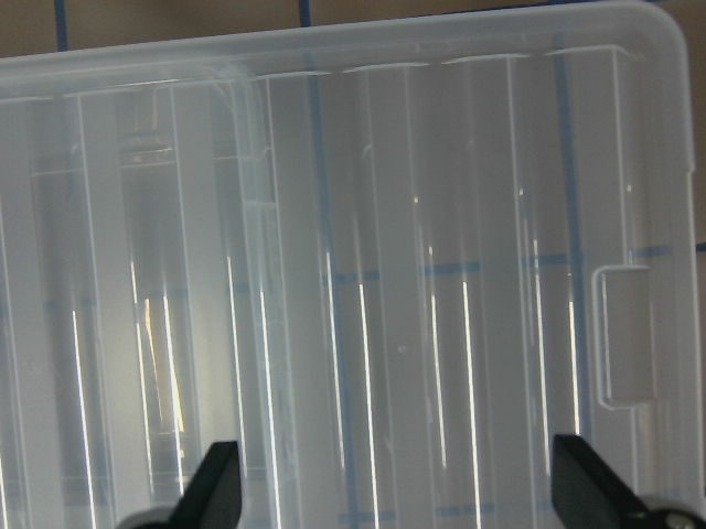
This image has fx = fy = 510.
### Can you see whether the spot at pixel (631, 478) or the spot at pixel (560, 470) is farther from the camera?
spot at pixel (631, 478)

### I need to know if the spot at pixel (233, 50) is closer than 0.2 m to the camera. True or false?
false

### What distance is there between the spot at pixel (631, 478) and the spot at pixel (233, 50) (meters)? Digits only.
0.454

